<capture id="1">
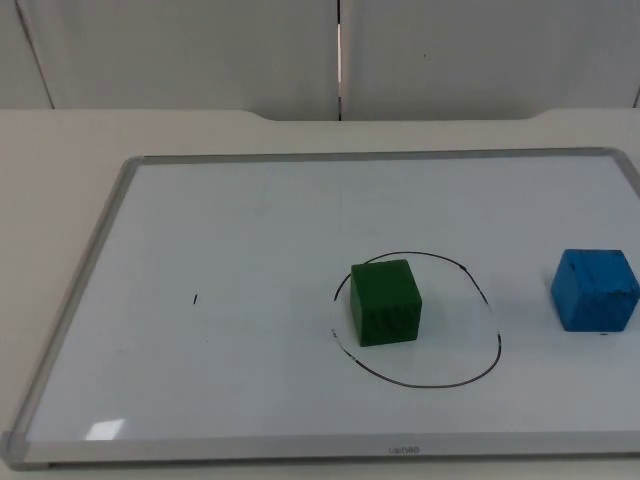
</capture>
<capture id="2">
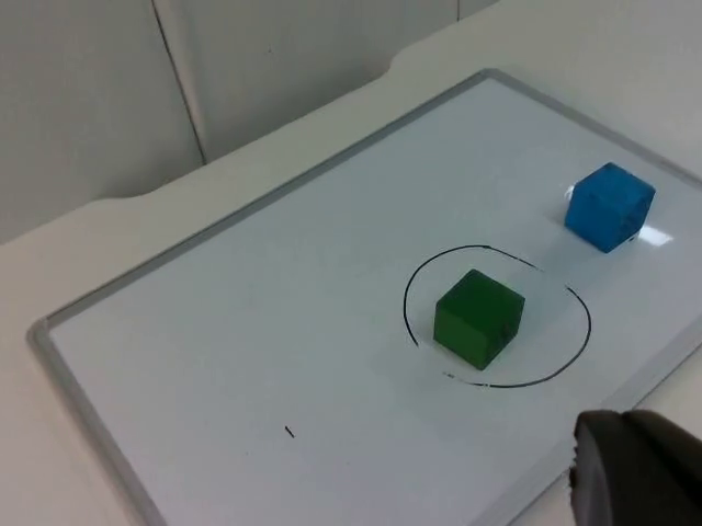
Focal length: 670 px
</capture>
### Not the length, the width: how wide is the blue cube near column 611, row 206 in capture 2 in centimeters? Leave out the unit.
8

